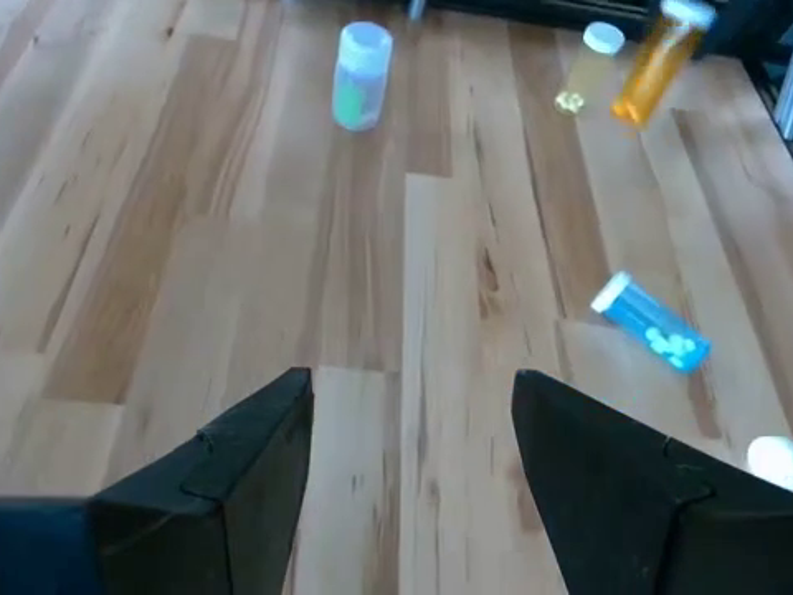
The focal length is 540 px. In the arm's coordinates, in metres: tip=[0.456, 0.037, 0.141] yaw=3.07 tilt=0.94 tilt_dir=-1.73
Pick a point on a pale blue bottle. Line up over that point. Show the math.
Pale blue bottle: at (365, 42)
Where the gripper would land: (356, 533)
Error right in the image ≈ -0.008 m
Error up in the image ≈ 0.261 m
Image right, in the arm's axes = (cos(yaw), sin(yaw)) = (cos(3.07), sin(3.07)) = (-0.997, 0.072)
Image up, in the arm's axes = (-sin(yaw), cos(yaw)) = (-0.072, -0.997)
Move = error right × image right + error up × image up = -0.008 × (-0.997, 0.072) + 0.261 × (-0.072, -0.997) = (-0.011, -0.261) m
Goal = tip + move = (0.456, 0.037) + (-0.011, -0.261) = (0.445, -0.224) m
Distance to move = √((-0.011)² + (-0.261)²) = 0.261 m
Lined up already (within 0.02 m)? 0.261 ≥ 0.02, so no
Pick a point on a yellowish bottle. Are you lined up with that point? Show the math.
Yellowish bottle: at (605, 38)
Where the gripper would land: (356, 533)
Error right in the image ≈ 0.154 m
Error up in the image ≈ 0.301 m
Image right, in the arm's axes = (cos(yaw), sin(yaw)) = (cos(3.07), sin(3.07)) = (-0.997, 0.072)
Image up, in the arm's axes = (-sin(yaw), cos(yaw)) = (-0.072, -0.997)
Move = error right × image right + error up × image up = 0.154 × (-0.997, 0.072) + 0.301 × (-0.072, -0.997) = (-0.175, -0.289) m
Goal = tip + move = (0.456, 0.037) + (-0.175, -0.289) = (0.281, -0.252) m
Distance to move = √((-0.175)² + (-0.289)²) = 0.338 m
Lined up (within 0.02 m)? 0.338 ≥ 0.02, so no
